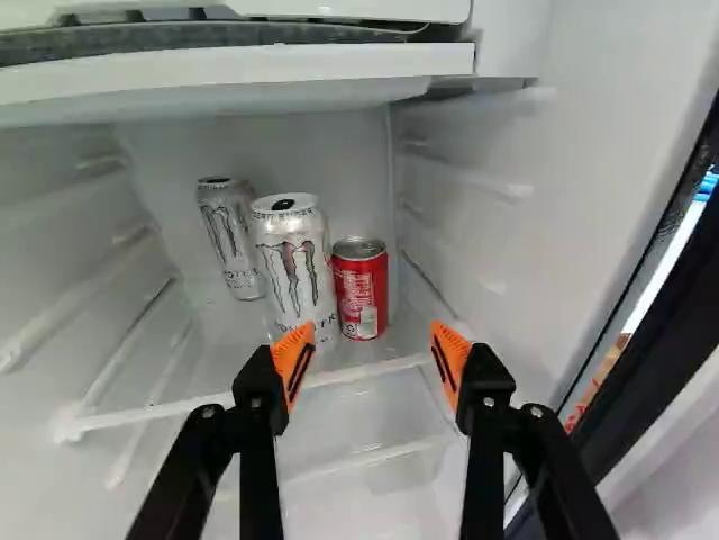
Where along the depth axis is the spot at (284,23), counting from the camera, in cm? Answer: 13.2 centimetres
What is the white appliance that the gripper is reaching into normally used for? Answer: It is a refrigerator, normally used for keeping food and drinks cold.
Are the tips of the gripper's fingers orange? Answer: Yes, both of the gripper's fingers have orange tips.
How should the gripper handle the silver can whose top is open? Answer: Grip it gently around the sides and keep it upright so that it doesn't get crushed or spill anything left inside.
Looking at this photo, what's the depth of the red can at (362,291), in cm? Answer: 26.4 centimetres
